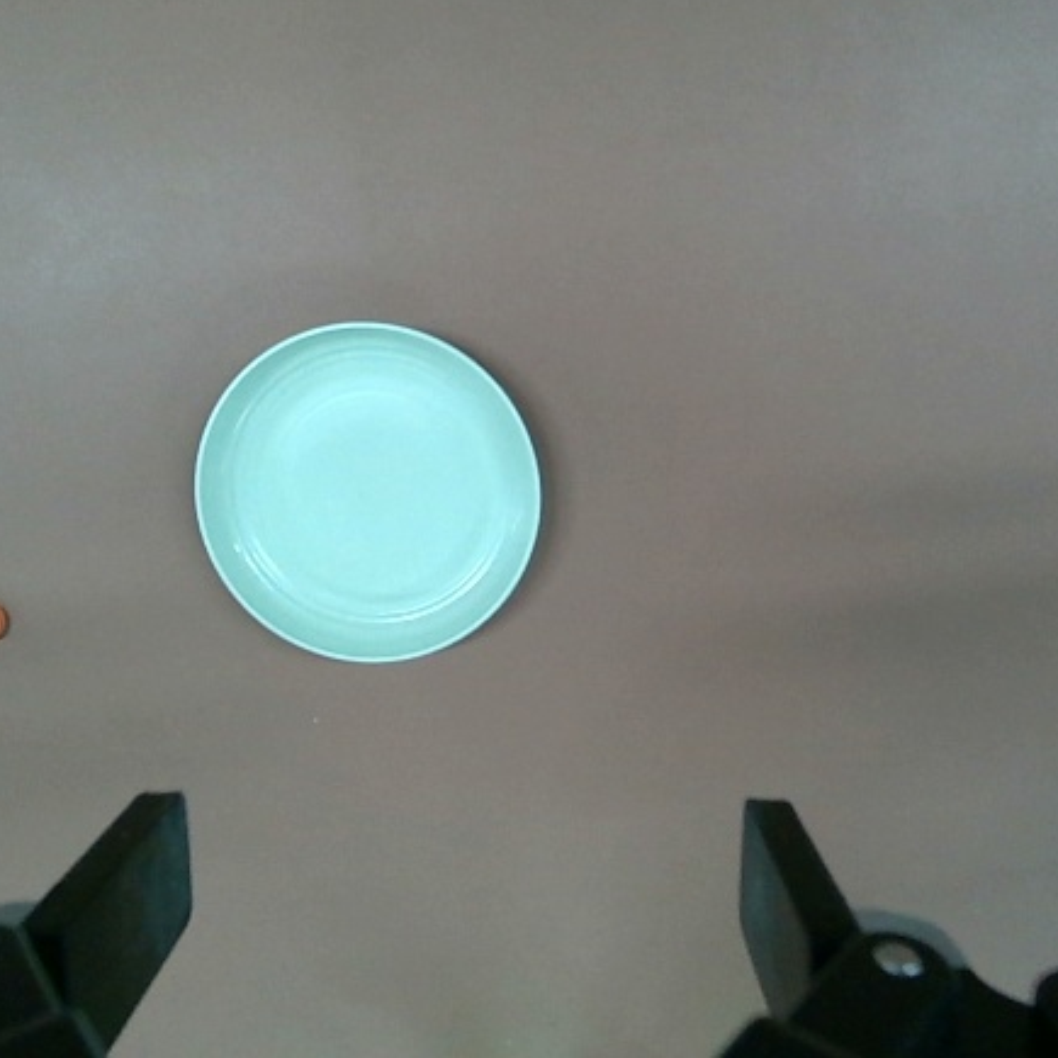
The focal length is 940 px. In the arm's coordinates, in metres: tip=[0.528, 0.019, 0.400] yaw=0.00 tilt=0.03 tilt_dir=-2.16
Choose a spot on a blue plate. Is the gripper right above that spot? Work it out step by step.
Blue plate: pixel (366, 468)
Where the gripper would land: (523, 485)
Error right in the image ≈ -0.094 m
Error up in the image ≈ 0.010 m
Image right, in the arm's axes = (cos(yaw), sin(yaw)) = (cos(0.00), sin(0.00)) = (1.000, 0.000)
Image up, in the arm's axes = (-sin(yaw), cos(yaw)) = (0.000, 1.000)
Move = error right × image right + error up × image up = -0.094 × (1.000, 0.000) + 0.010 × (0.000, 1.000) = (-0.094, 0.010) m
New position = tip + move = (0.528, 0.019) + (-0.094, 0.010) = (0.434, 0.029) m
Length of the move = √((-0.094)² + 0.010²) = 0.095 m
Lined up (within 0.02 m)? 0.095 ≥ 0.02, so no
